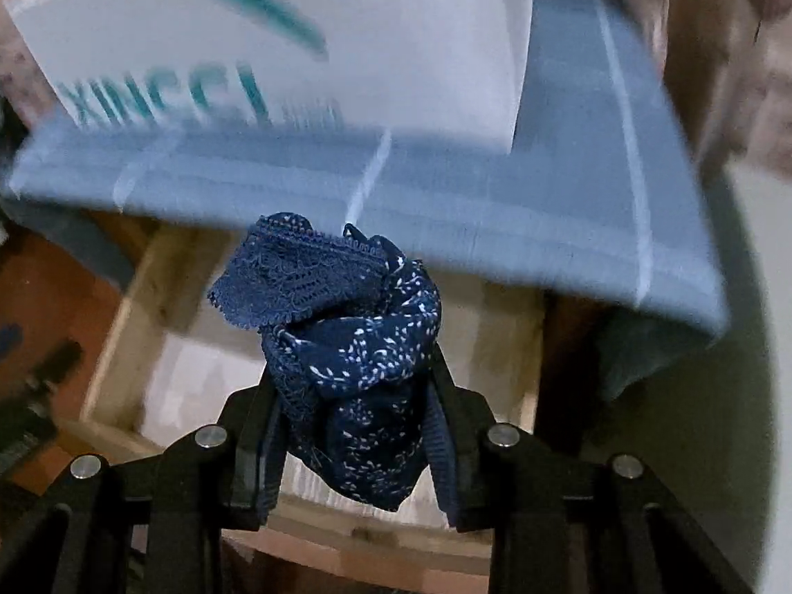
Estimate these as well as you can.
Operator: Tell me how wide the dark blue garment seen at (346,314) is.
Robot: 1.8 in
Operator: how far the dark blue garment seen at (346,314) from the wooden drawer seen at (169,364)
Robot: 14.7 in
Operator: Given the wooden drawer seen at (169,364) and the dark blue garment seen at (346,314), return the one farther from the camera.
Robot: the wooden drawer
